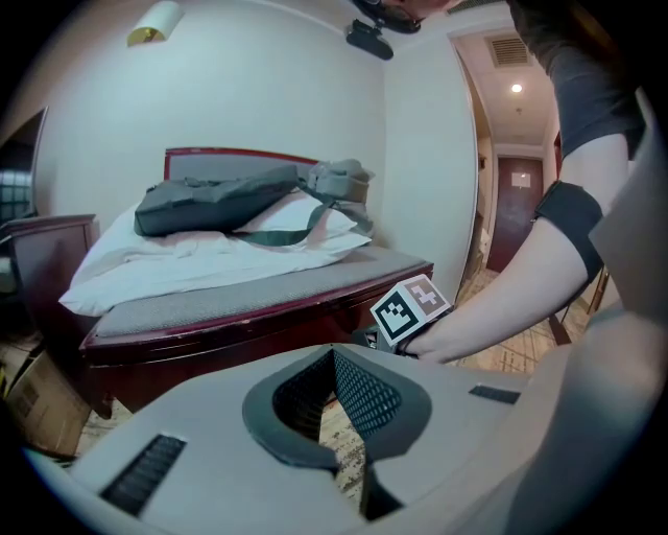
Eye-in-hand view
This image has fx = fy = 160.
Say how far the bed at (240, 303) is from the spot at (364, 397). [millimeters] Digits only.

225

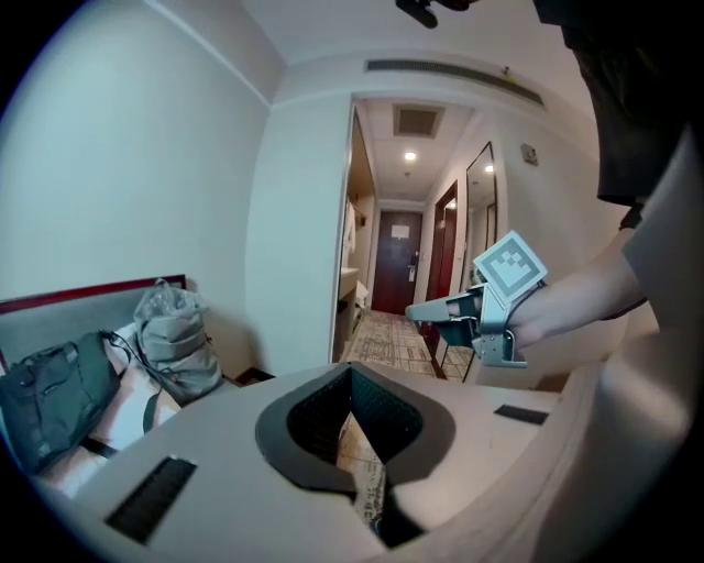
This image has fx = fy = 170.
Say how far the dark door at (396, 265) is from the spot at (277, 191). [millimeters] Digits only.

2584

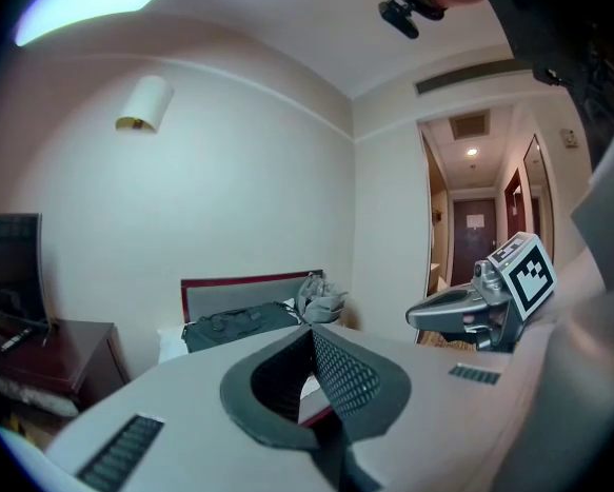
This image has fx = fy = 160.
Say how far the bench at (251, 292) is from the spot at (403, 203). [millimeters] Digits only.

1252

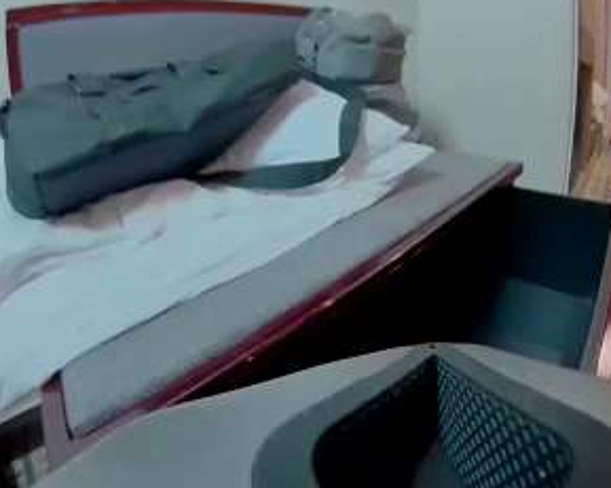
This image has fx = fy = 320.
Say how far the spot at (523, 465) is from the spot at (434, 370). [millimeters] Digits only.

42

